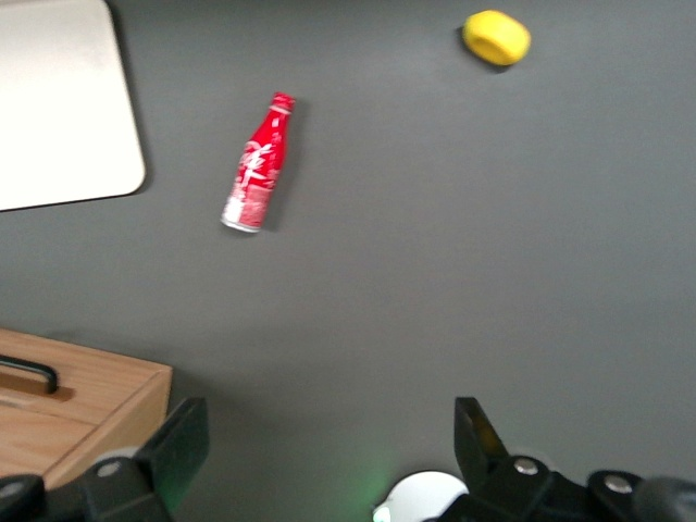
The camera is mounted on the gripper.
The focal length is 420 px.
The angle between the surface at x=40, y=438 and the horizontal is 83°.
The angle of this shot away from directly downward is 12°.
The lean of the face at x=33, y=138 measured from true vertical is 90°.
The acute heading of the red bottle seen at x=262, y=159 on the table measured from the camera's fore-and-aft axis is 20°.
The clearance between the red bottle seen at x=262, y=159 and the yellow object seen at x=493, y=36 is 24 centimeters.
